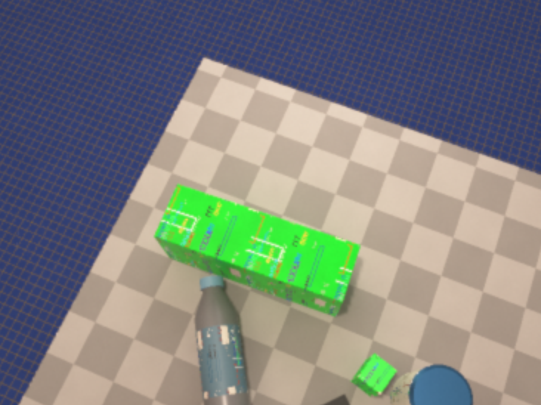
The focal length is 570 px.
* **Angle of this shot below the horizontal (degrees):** 69 degrees
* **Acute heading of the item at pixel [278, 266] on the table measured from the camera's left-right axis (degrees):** 20 degrees
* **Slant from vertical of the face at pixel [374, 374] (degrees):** 90 degrees
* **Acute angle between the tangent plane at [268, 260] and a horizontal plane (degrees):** 0 degrees
